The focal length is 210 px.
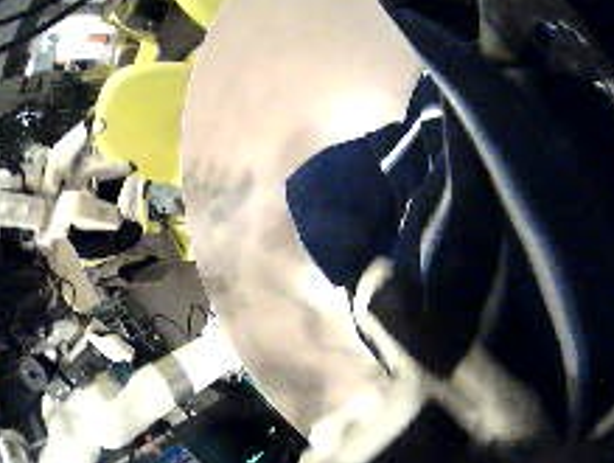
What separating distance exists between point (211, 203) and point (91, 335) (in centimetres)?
20.6

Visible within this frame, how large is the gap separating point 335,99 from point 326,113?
1.4cm

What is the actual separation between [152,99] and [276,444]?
3.429ft

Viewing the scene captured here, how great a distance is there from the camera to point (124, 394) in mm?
190

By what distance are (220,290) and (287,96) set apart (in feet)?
0.844

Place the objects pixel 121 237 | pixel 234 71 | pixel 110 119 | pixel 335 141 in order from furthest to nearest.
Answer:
pixel 121 237, pixel 110 119, pixel 234 71, pixel 335 141

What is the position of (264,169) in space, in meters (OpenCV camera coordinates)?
(-0.042, -0.064, 0.211)

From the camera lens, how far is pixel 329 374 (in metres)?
0.202

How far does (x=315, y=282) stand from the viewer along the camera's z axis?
19.8 centimetres

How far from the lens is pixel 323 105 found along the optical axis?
172 mm

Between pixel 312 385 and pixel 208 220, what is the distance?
0.256m

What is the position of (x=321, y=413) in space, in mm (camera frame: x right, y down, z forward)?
(26, 236, 215)

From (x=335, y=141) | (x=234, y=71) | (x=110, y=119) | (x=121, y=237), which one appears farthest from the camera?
(x=121, y=237)

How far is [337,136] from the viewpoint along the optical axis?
169mm

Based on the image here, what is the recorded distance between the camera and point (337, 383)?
19.8 centimetres

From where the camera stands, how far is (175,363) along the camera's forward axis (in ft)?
0.906

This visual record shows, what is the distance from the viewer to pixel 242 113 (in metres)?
0.217

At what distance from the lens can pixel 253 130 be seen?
21.2 cm

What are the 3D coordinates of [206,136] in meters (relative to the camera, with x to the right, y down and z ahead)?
(-0.130, -0.131, 0.252)

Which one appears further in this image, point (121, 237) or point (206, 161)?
point (121, 237)

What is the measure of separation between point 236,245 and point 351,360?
7.23 inches

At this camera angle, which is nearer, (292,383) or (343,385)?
(343,385)

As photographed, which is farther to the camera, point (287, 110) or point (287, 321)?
point (287, 321)
